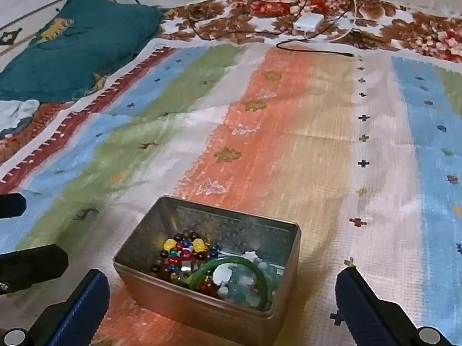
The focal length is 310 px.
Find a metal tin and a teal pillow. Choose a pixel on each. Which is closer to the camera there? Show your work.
Metal tin: at (238, 232), depth ~ 29.5 cm
Teal pillow: at (95, 34), depth ~ 81.4 cm
Comparison: 29.5 < 81.4
Closer: metal tin
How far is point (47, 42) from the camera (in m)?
0.788
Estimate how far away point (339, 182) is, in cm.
38.0
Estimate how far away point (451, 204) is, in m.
0.322
